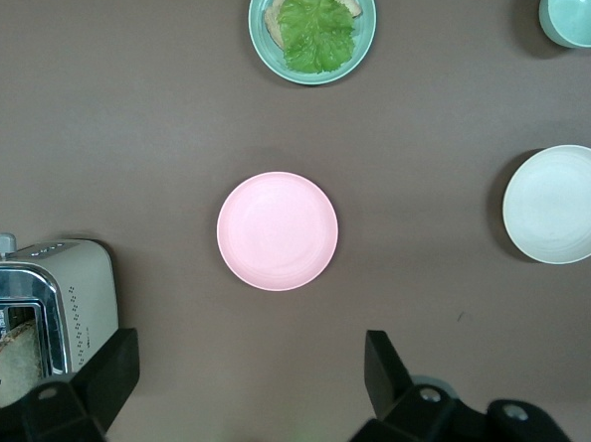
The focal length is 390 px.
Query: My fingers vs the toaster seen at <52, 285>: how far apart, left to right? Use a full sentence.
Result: Taken left-right from the claw, the toaster seen at <52, 285> is located 0.282 meters to the left.
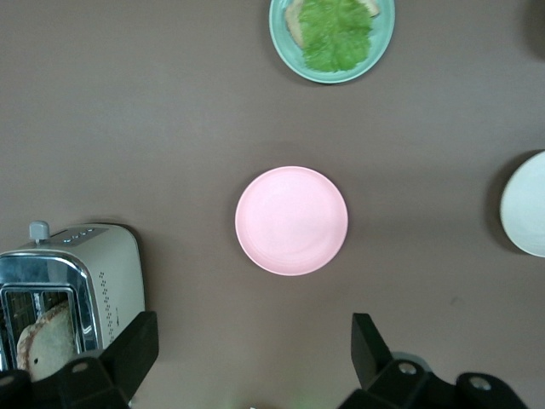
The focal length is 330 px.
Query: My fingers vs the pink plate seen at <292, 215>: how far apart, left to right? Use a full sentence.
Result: Taken left-right from the claw, the pink plate seen at <292, 215> is located 0.041 meters to the right.
